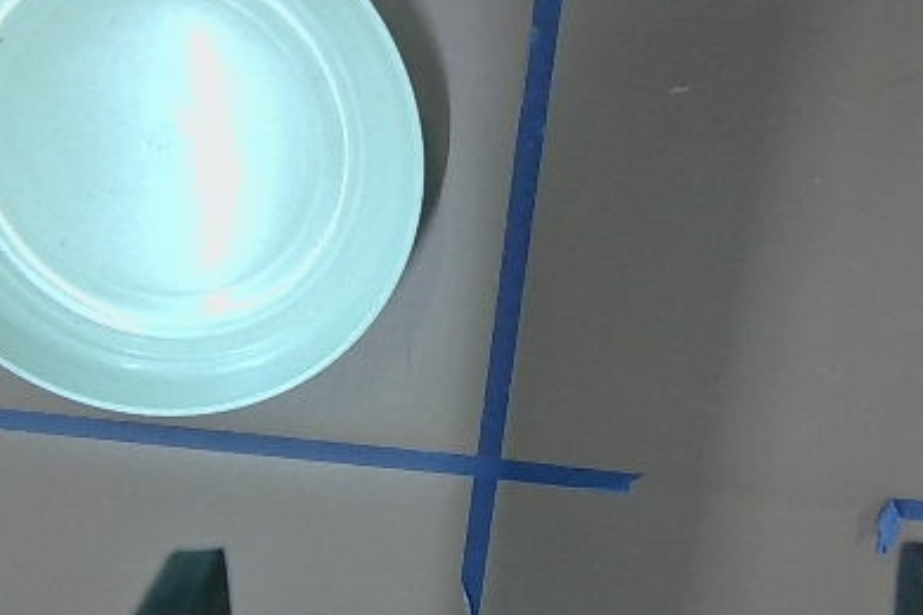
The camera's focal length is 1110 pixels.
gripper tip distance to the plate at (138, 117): 29.0 centimetres
